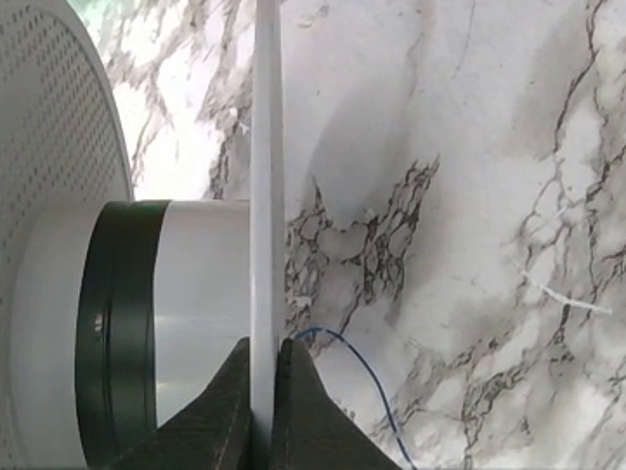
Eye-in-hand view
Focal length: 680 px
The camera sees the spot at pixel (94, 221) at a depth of 0.171 m.
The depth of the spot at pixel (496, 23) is 0.261 m.
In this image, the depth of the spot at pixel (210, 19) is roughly 0.326 m.
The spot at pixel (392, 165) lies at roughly 0.290 m from the camera.
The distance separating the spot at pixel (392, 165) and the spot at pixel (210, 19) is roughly 0.115 m.
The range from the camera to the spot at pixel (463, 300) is 0.283 m.
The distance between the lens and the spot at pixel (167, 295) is 0.158 m.
